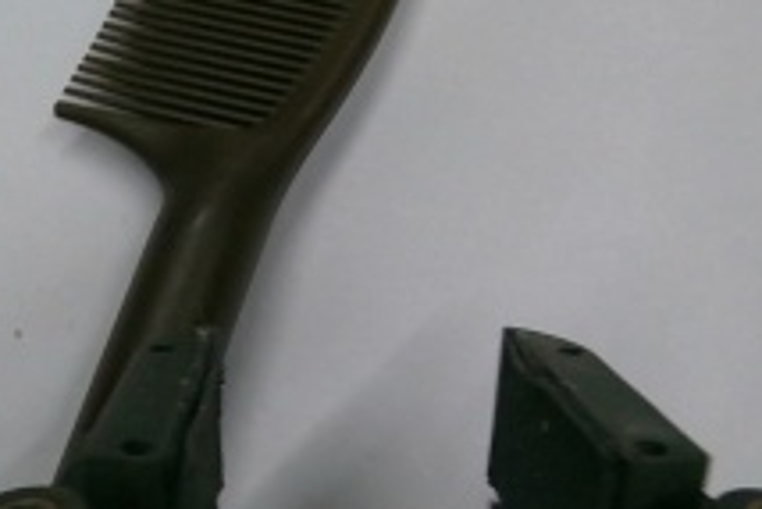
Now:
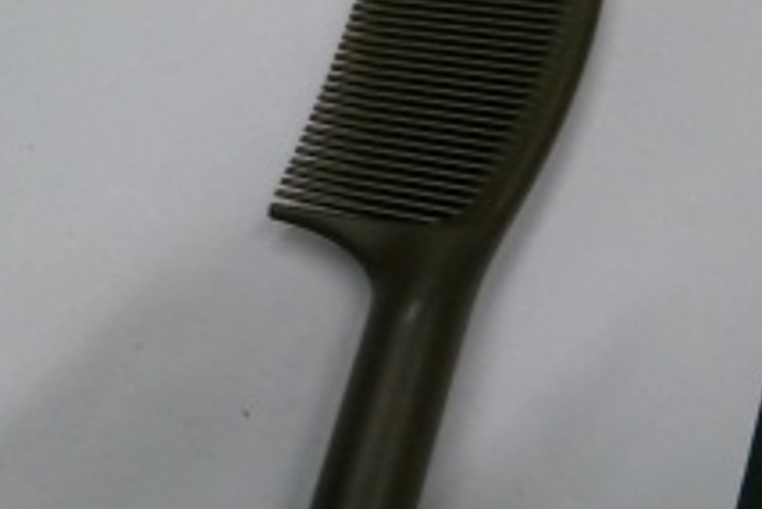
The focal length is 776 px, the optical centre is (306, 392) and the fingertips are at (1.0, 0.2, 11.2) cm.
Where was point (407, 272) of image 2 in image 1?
[200, 176]
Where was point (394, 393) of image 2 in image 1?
[176, 306]
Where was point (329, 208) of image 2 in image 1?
[121, 109]
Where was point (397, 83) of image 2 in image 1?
out of view
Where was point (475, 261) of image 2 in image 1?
[275, 170]
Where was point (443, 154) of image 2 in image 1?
[249, 61]
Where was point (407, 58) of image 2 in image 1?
out of view
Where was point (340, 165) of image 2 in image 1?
[136, 65]
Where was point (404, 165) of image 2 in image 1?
[206, 69]
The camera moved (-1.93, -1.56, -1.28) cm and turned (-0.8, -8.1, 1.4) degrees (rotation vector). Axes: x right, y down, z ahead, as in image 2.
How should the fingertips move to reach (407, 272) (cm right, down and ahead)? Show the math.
Match in image 1: (200, 176)
Lens distortion: small
Corrected for the turn = (200, 176) rotated by (0.8, 8.1, -1.4) degrees = (305, 168)
Parallax in y = 168 − 272 = -104 px
Pixels from centre = 168 − 392 = -224 px
Depth = (focal length × move down − pixels from centre × move ahead) ÷ parallax = (776 × (-1.56) − (-224) × (-1.28)) ÷ (-104) = (-1210.56 − 286.72) ÷ (-104) = -1497.28 ÷ (-104) = 14.4 cm
Right of the camera = (x − centre x) × depth ÷ focal length = (407 − 306) × 14.4 ÷ 776 = 1.9 cm
Down from the camera = (y − centre y) × depth ÷ focal length = (272 − 392) × 14.4 ÷ 776 = -2.2 cm
From the fingertips = (right, down, depth) − fingertips = (1.9, -2.2, 14.4) − (1.0, 0.2, 11.2) = (0.9, -2.4, 3.2) cm
Would the fingertips close on that exact spot? no
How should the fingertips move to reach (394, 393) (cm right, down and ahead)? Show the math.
Match in image 1: (176, 306)
Lens distortion: small
Corrected for the turn = (176, 306) rotated by (0.8, 8.1, -1.4) degrees = (285, 298)
Parallax in x = 285 − 394 = -109 px
Pixels from centre = 285 − 306 = -21 px
Depth = (focal length × move right − pixels from centre × move ahead) ÷ parallax = (776 × (-1.93) − (-21) × (-1.28)) ÷ (-109) = (-1497.68 − 26.88) ÷ (-109) = -1524.56 ÷ (-109) = 14.0 cm
Right of the camera = (x − centre x) × depth ÷ focal length = (394 − 306) × 14.0 ÷ 776 = 1.6 cm
Down from the camera = (y − centre y) × depth ÷ focal length = (393 − 392) × 14.0 ÷ 776 = 0.0 cm
From the fingertips = (right, down, depth) − fingertips = (1.6, 0.0, 14.0) − (1.0, 0.2, 11.2) = (0.6, -0.2, 2.8) cm
Would the fingertips close on that exact spot? no
